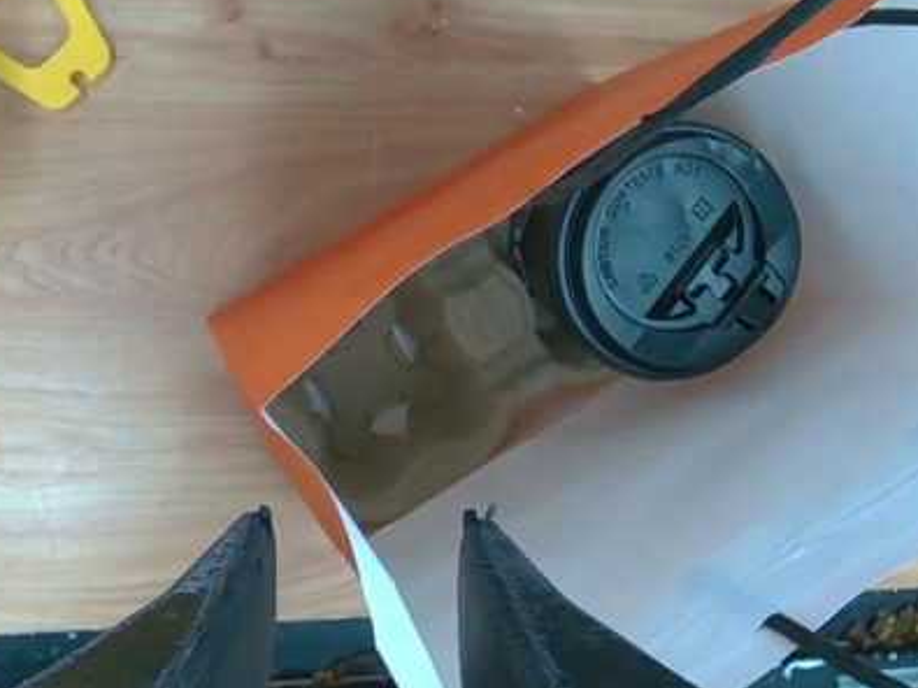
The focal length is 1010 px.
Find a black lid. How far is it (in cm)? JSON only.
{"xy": [663, 256], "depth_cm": 34.4}
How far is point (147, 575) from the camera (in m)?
0.459
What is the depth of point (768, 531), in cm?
25.7
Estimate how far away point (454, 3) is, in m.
0.446
